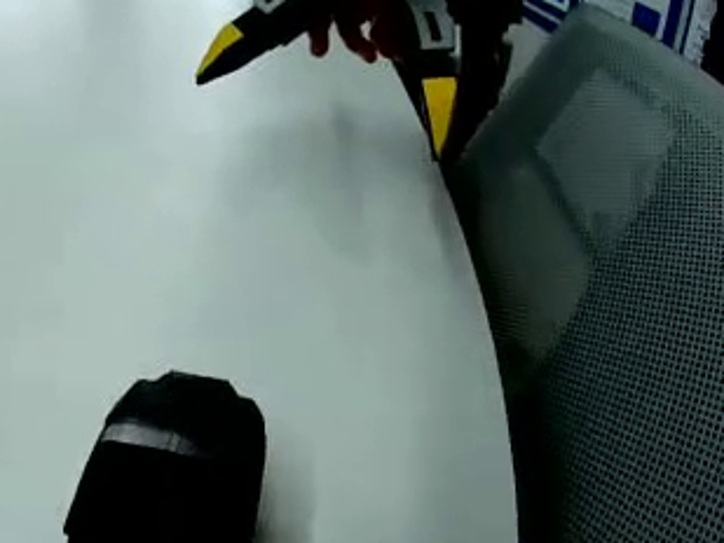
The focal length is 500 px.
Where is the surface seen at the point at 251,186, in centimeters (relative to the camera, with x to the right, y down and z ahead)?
(-7.4, -6.0, 33.9)

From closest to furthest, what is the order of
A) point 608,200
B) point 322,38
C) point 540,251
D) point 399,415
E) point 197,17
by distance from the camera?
point 399,415 → point 608,200 → point 540,251 → point 322,38 → point 197,17

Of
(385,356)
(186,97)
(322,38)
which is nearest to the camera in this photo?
(385,356)

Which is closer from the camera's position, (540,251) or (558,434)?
(558,434)

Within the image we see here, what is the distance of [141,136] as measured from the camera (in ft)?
1.204

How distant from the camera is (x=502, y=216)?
372 millimetres

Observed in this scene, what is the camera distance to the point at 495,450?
0.229 m

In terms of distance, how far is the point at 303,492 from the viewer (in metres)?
0.188

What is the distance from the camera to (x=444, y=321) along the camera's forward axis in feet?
0.930

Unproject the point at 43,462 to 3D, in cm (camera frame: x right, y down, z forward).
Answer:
(-12.6, 7.8, 16.2)

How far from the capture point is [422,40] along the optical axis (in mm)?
284

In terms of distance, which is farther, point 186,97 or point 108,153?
point 186,97

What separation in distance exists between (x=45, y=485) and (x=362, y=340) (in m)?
0.167

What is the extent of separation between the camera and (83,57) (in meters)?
0.502

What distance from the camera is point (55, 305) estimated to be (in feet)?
0.729

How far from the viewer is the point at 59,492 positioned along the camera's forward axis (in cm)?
15.5

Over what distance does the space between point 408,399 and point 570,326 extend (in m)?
0.117

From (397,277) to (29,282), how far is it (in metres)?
0.214

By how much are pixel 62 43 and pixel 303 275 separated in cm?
54.3

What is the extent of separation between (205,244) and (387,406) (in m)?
0.141

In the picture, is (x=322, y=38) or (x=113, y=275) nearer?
(x=113, y=275)

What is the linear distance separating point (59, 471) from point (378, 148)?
1.150 feet

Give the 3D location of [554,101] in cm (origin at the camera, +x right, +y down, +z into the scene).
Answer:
(15.5, -12.8, 34.8)
